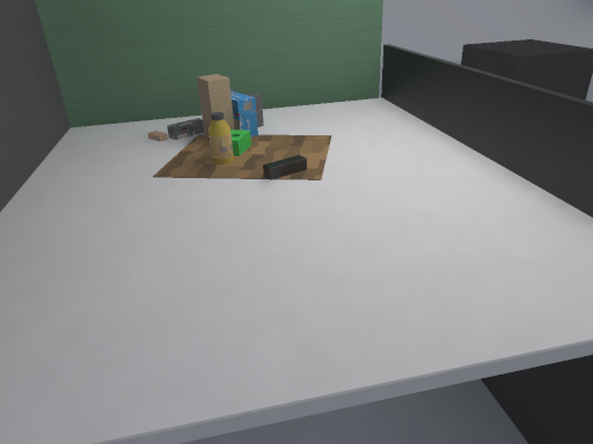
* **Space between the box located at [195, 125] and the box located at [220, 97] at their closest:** 55 millimetres
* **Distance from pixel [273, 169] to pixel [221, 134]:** 178 millimetres
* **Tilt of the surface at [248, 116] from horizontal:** 90 deg
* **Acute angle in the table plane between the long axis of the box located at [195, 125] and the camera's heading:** 51 deg
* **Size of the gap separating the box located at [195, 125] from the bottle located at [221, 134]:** 241 millimetres
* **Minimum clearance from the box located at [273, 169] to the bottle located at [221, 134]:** 135 millimetres
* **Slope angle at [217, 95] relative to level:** 90 deg
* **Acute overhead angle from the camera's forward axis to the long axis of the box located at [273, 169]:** 57 deg
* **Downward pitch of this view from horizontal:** 28 deg
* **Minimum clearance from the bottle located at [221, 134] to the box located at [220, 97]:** 119 millimetres
